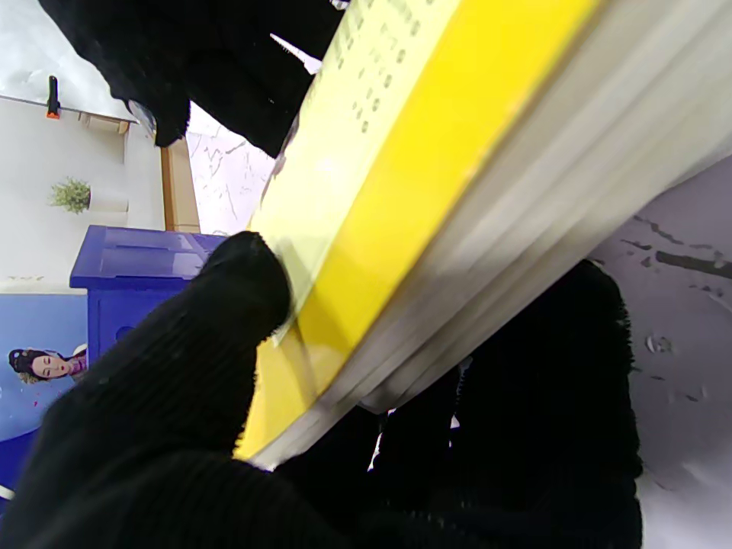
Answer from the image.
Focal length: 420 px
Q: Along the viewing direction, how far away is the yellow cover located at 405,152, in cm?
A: Its depth is about 7.1 centimeters.
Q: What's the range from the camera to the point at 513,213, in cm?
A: Somewhere near 6.3 centimeters.
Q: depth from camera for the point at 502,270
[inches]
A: About 2.9 inches from the camera.
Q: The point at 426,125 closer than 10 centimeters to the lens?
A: yes
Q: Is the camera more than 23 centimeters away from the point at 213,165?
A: yes
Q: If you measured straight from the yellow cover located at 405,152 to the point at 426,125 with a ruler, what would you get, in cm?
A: Roughly 0.6 centimeters.
